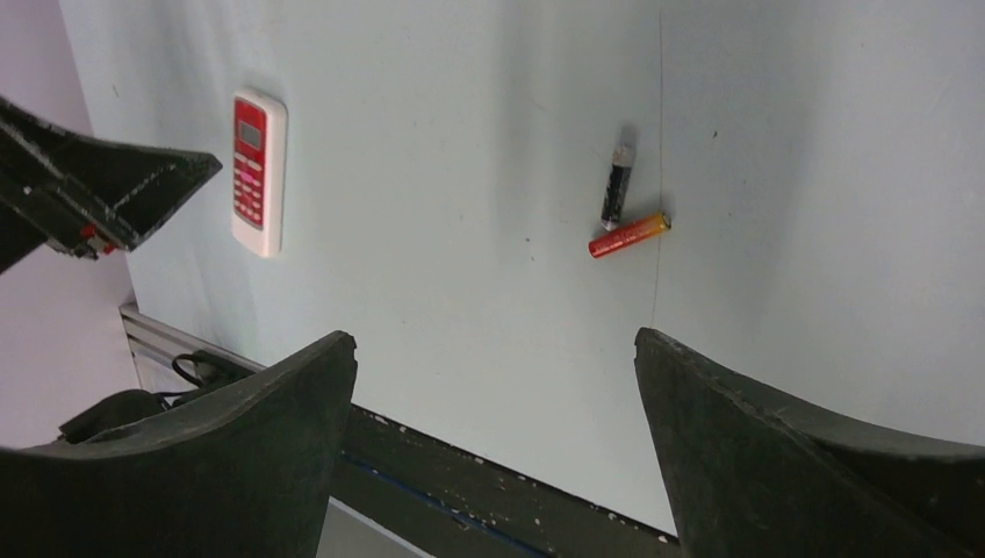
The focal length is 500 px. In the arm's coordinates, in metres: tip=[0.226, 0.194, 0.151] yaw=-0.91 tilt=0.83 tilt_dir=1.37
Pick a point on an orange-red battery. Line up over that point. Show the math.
Orange-red battery: pixel (647, 227)
Where the gripper would land: (650, 252)
Error right in the image ≈ 0.000 m
Error up in the image ≈ 0.014 m
Image right, in the arm's axes = (cos(yaw), sin(yaw)) = (cos(-0.91), sin(-0.91)) = (0.614, -0.790)
Image up, in the arm's axes = (-sin(yaw), cos(yaw)) = (0.790, 0.614)
Move = error right × image right + error up × image up = 0.000 × (0.614, -0.790) + 0.014 × (0.790, 0.614) = (0.011, 0.009) m
Target = tip + move = (0.226, 0.194) + (0.011, 0.009) = (0.237, 0.203) m
Length of the move = √(0.011² + 0.009²) = 0.014 m
Lined up before the move (within 0.02 m)? 0.014 < 0.02, so yes
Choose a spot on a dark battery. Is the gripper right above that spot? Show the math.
Dark battery: pixel (624, 156)
Where the gripper would land: (650, 252)
Error right in the image ≈ -0.015 m
Error up in the image ≈ 0.047 m
Image right, in the arm's axes = (cos(yaw), sin(yaw)) = (cos(-0.91), sin(-0.91)) = (0.614, -0.790)
Image up, in the arm's axes = (-sin(yaw), cos(yaw)) = (0.790, 0.614)
Move = error right × image right + error up × image up = -0.015 × (0.614, -0.790) + 0.047 × (0.790, 0.614) = (0.028, 0.041) m
Target = tip + move = (0.226, 0.194) + (0.028, 0.041) = (0.254, 0.235) m
Length of the move = √(0.028² + 0.041²) = 0.050 m
Lined up (within 0.02 m)? 0.050 ≥ 0.02, so no
